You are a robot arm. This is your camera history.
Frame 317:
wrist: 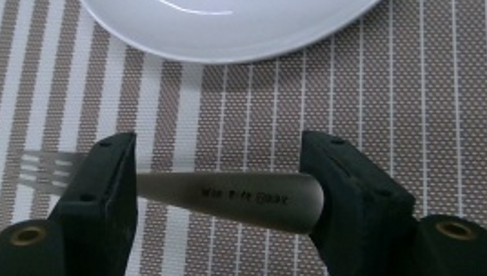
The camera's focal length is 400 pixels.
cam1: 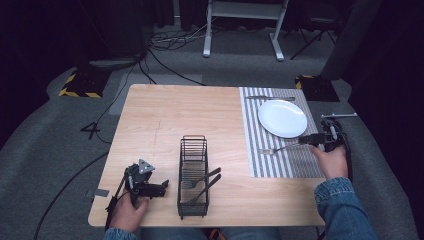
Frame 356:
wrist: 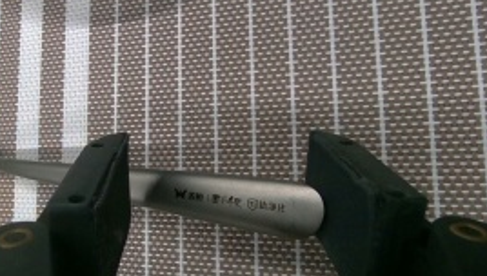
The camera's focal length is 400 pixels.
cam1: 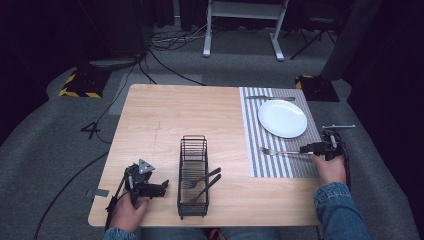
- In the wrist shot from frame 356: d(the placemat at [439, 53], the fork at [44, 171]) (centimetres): 13
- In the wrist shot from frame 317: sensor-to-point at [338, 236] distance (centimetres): 8
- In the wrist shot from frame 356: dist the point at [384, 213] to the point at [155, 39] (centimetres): 10
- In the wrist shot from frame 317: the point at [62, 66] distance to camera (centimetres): 22
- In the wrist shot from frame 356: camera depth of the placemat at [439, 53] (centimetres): 12
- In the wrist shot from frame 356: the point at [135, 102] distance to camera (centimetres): 14
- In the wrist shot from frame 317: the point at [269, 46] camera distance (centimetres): 18
